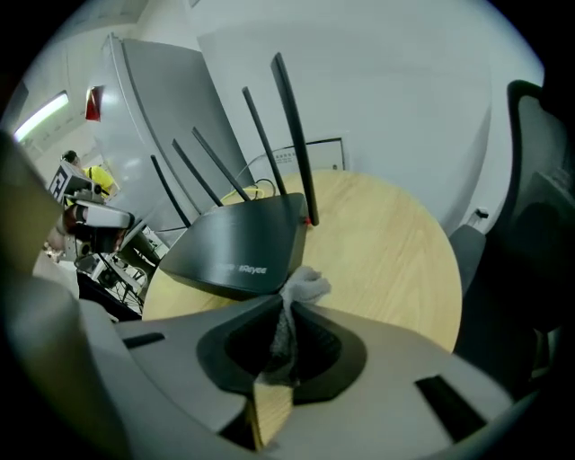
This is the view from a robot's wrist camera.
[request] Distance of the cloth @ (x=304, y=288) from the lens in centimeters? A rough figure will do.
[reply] about 12cm
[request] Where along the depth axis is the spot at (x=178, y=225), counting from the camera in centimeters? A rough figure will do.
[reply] about 49cm
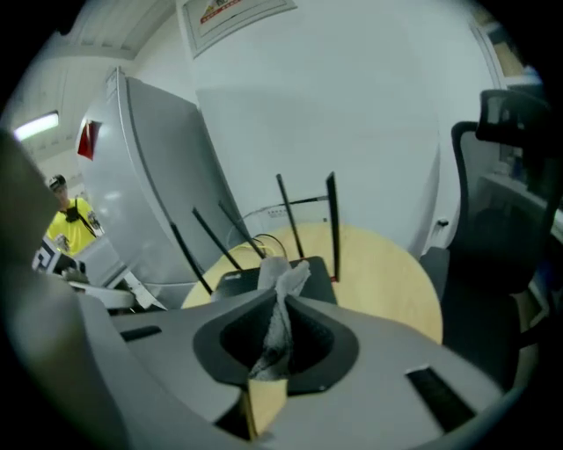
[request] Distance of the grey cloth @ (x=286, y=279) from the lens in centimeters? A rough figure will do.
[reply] about 11cm
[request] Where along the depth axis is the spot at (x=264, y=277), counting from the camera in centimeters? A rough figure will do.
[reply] about 12cm
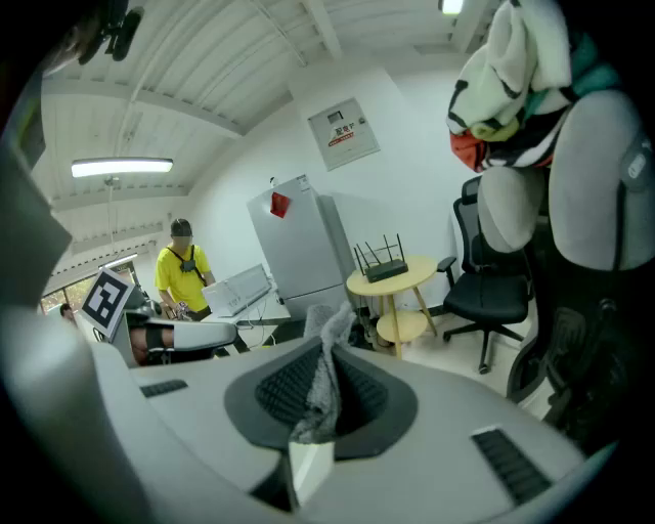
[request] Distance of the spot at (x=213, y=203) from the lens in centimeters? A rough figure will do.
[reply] about 198cm
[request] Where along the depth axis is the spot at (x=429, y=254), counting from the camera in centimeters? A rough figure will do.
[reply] about 121cm
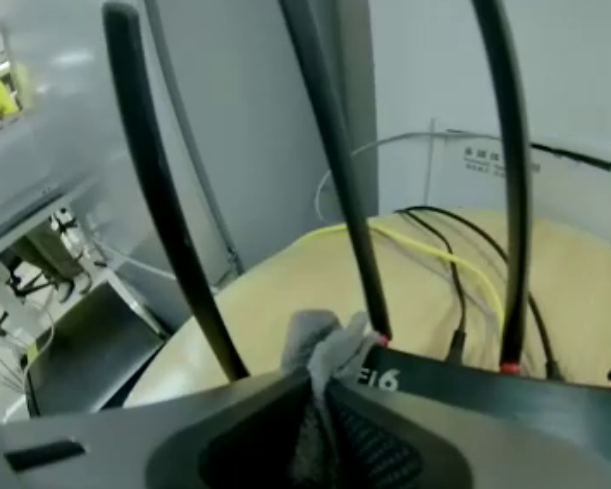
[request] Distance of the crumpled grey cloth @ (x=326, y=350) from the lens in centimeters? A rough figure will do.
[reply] about 11cm
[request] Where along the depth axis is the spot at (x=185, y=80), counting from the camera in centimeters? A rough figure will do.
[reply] about 23cm
